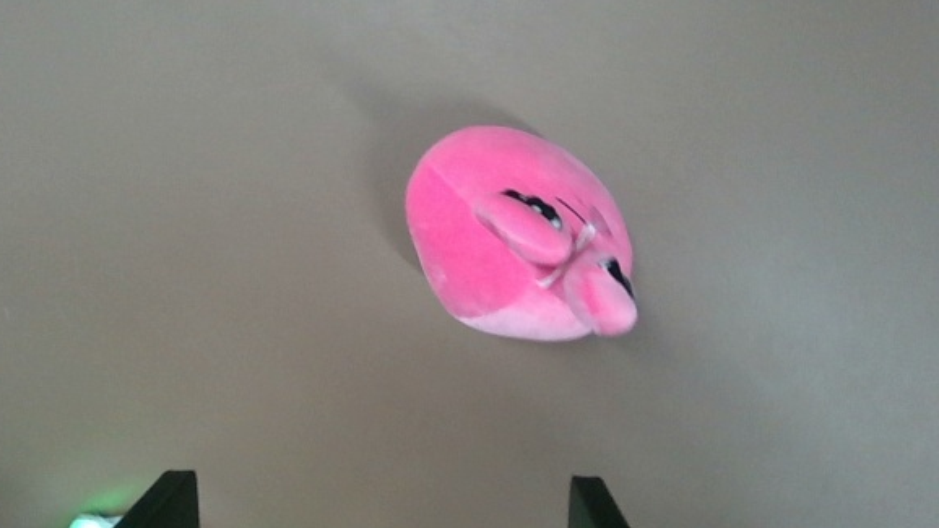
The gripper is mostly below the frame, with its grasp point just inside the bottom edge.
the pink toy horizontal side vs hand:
right
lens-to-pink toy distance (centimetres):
36
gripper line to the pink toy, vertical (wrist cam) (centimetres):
up: 7
